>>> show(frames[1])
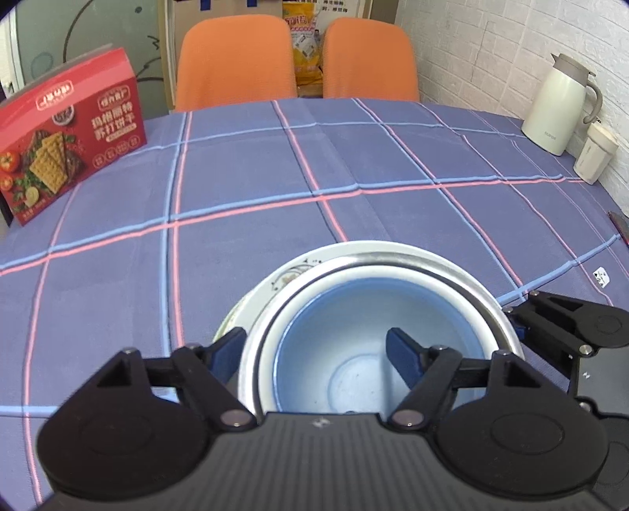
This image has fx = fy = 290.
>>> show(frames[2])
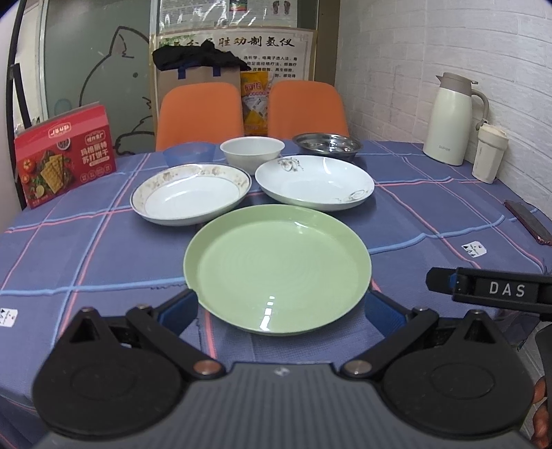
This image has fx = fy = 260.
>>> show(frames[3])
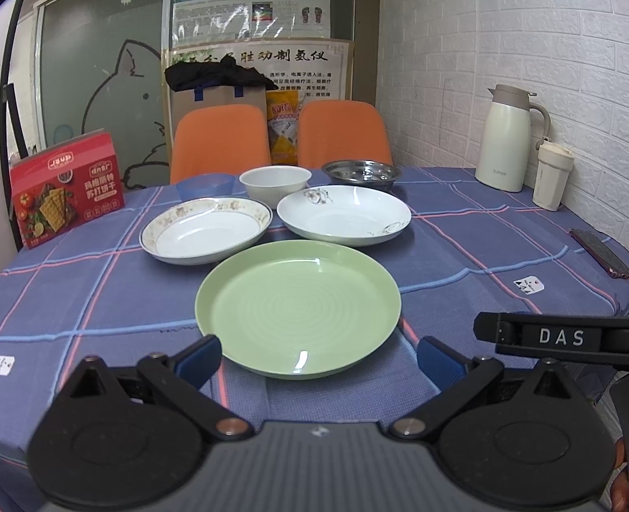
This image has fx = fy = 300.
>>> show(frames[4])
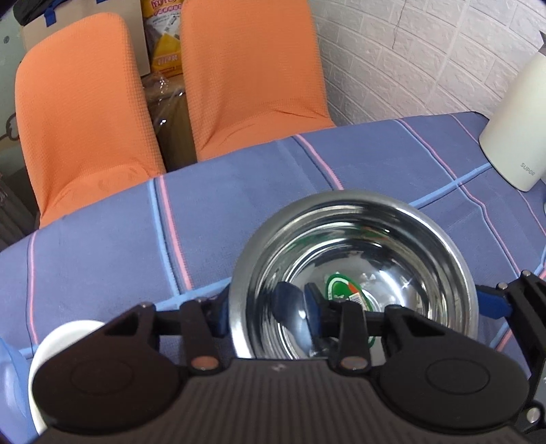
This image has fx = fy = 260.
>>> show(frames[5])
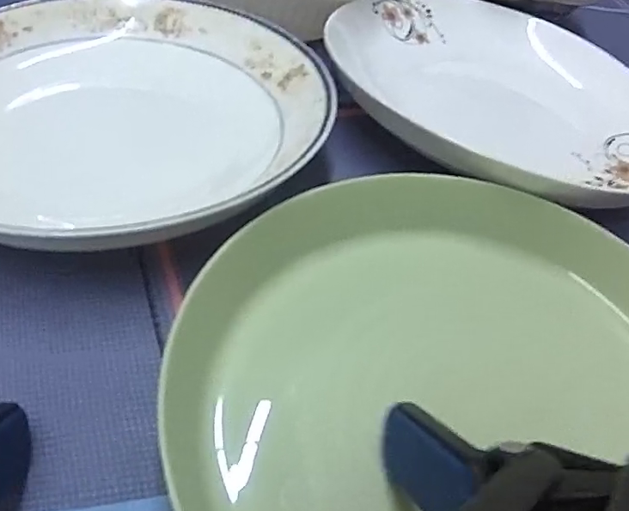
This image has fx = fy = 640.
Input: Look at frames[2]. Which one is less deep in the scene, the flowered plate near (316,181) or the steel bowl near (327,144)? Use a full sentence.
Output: Of the flowered plate near (316,181) and the steel bowl near (327,144), the camera is closer to the flowered plate.
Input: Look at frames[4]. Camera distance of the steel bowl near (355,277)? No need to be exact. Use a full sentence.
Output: The distance between the lens and the steel bowl near (355,277) is 16 centimeters.
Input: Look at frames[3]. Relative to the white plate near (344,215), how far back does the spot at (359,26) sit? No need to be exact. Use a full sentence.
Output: The distance from the camera to the spot at (359,26) exceeds that to the white plate near (344,215) by 75 centimeters.
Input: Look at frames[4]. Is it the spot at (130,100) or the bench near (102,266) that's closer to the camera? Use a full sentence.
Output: Of the spot at (130,100) and the bench near (102,266), the lower depth value goes to the bench near (102,266).
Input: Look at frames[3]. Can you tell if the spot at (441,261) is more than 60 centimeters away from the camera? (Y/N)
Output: N
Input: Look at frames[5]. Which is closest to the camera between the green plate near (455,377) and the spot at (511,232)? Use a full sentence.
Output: Of the green plate near (455,377) and the spot at (511,232), nearest the camera position is the green plate near (455,377).
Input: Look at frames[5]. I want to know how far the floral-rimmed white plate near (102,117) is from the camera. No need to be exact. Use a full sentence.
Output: The estimated depth of the floral-rimmed white plate near (102,117) from the camera is 24 centimeters.
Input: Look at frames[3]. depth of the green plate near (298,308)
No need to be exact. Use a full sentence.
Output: The distance between the lens and the green plate near (298,308) is 27 centimeters.
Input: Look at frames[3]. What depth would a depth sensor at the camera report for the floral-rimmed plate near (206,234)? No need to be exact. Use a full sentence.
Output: The picture puts the floral-rimmed plate near (206,234) at a depth of 38 centimeters.
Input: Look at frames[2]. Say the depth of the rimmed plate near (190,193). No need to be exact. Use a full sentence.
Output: The rimmed plate near (190,193) has a depth from the camera of 37 centimeters.
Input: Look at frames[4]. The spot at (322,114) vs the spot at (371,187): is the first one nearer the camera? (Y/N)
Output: N
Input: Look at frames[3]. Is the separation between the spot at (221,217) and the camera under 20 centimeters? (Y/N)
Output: N
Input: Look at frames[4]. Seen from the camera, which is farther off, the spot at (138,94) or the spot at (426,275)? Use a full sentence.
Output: Between the spot at (426,275) and the spot at (138,94), the one that lies farther from the camera is the spot at (138,94).
